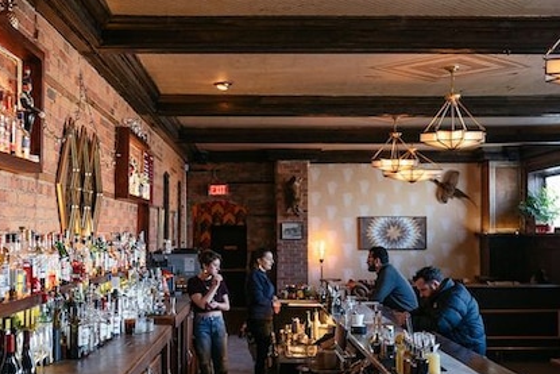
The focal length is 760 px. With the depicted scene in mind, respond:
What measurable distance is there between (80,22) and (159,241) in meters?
6.02

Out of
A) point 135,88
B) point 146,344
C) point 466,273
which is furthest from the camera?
point 466,273

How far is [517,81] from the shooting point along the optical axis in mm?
8074

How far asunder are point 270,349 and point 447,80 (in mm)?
3428

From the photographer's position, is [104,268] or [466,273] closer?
[104,268]

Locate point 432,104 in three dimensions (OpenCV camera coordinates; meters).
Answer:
(1.74, -0.94, 8.83)

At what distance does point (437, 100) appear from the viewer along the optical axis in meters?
8.80

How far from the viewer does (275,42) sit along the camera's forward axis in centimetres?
551

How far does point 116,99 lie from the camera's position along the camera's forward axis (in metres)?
7.06

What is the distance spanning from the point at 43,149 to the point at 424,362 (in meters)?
2.55

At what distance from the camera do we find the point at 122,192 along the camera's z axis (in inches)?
277

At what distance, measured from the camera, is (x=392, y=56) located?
673cm

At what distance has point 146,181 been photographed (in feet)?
27.2

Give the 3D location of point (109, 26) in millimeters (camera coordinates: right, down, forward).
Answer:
(-1195, -1128, 5369)

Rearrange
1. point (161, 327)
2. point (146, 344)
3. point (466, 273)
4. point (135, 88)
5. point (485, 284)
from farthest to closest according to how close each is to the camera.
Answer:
point (466, 273)
point (485, 284)
point (135, 88)
point (161, 327)
point (146, 344)

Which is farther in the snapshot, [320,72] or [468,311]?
[320,72]

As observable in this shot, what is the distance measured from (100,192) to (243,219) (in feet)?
32.2

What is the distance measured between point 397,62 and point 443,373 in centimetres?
378

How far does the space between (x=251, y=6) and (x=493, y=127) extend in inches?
297

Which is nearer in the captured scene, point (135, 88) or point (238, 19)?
point (238, 19)

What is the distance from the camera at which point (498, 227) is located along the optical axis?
47.4 ft

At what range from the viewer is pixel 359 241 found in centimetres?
1506

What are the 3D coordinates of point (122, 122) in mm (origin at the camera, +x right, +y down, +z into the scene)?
(-1511, -620, 7297)
